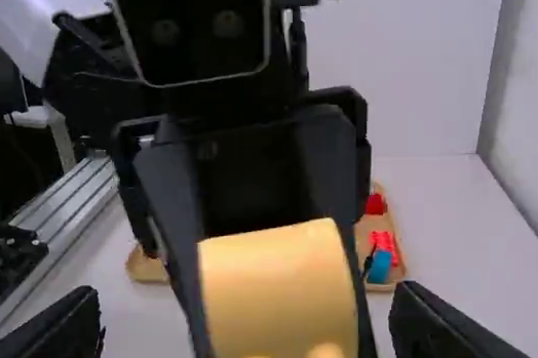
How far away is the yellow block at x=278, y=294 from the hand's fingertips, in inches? about 0.5 inches
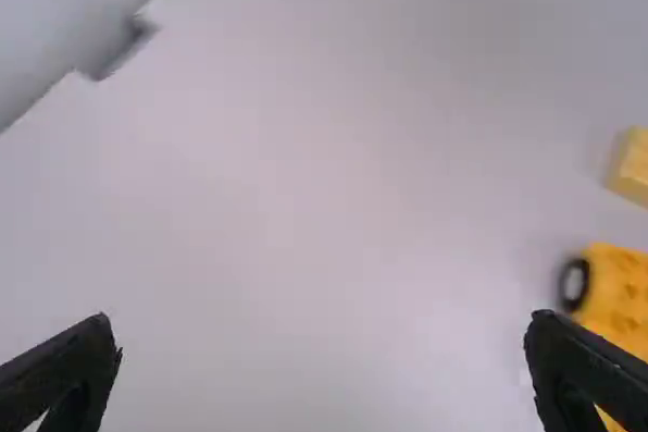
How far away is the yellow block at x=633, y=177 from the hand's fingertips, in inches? about 8.9 inches
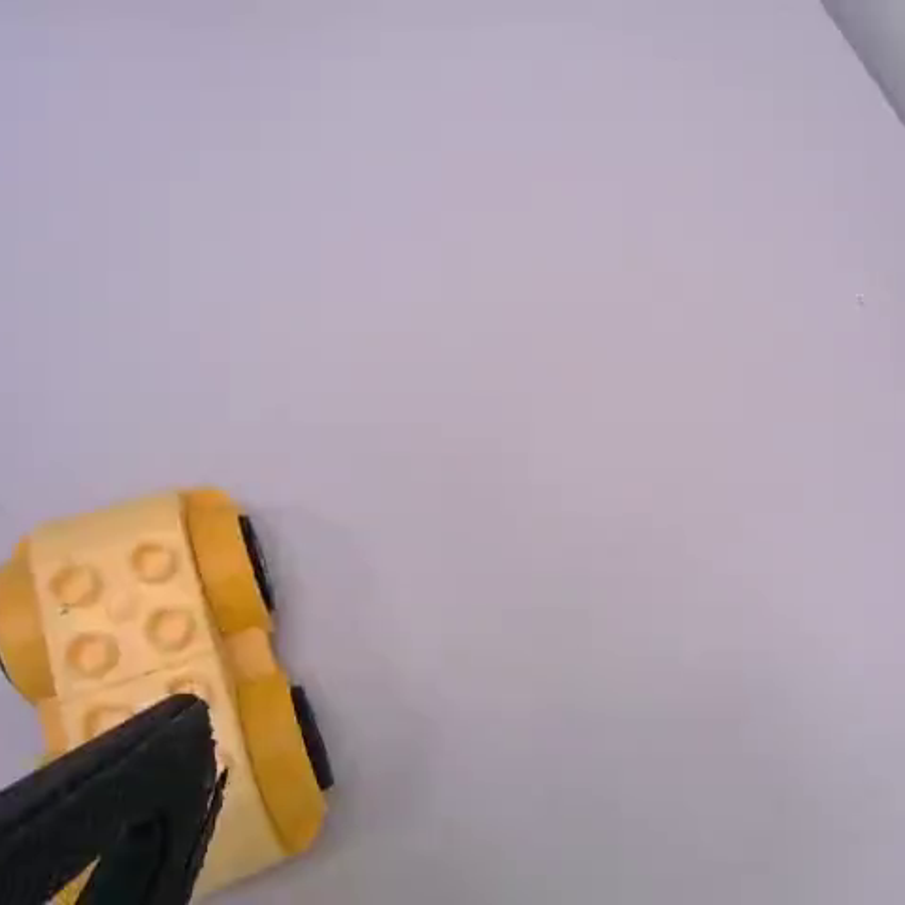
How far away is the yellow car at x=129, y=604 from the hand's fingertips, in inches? about 4.7 inches
